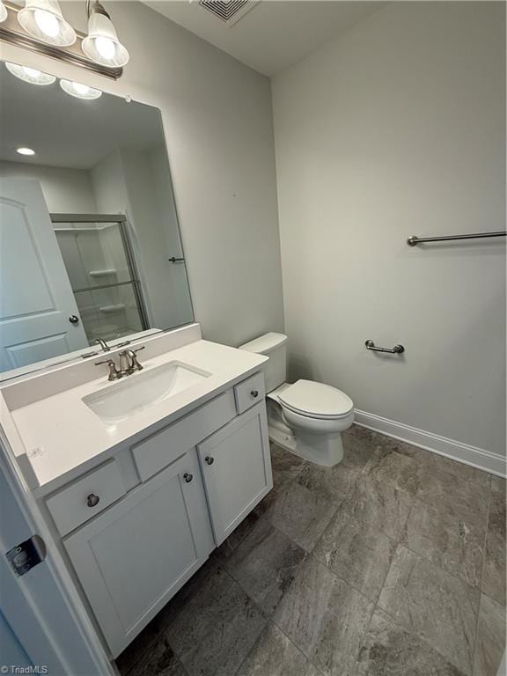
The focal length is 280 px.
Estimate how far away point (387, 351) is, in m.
1.751
